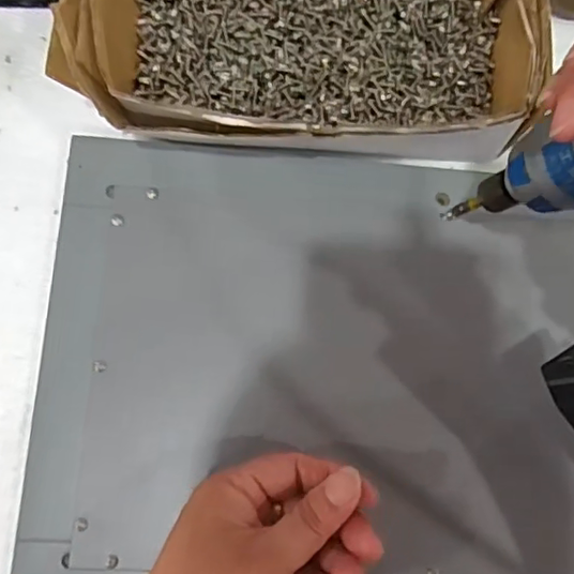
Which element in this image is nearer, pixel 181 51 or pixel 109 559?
pixel 109 559

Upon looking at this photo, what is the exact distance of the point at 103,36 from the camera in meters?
0.31

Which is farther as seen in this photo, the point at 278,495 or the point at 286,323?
the point at 286,323

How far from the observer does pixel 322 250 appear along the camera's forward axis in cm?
34.8

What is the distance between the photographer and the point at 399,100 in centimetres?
34.9

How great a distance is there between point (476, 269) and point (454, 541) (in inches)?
5.85

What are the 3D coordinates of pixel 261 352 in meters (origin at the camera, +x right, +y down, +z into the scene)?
(-0.013, 0.036, 0.337)

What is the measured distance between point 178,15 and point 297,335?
0.20 metres

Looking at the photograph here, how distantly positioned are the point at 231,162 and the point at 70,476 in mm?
189

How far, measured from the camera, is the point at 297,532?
264 millimetres

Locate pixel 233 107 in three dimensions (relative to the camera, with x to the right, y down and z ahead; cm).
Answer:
(-2.7, -9.7, 34.0)

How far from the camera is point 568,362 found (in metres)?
0.26

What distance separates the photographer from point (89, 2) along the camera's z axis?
1.019 ft

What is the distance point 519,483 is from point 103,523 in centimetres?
22.0

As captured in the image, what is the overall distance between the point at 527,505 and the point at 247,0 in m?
0.32

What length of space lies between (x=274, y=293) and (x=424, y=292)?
8.5cm

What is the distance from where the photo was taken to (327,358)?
0.34 m

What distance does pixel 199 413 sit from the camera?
0.33 metres

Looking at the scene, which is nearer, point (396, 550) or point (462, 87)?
point (396, 550)

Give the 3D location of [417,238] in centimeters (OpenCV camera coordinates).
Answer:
(7.6, -2.8, 34.7)

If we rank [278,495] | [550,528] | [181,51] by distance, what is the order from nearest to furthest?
[278,495] < [550,528] < [181,51]

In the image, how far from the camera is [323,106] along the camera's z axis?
13.61 inches

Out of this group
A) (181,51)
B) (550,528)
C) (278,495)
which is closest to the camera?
(278,495)
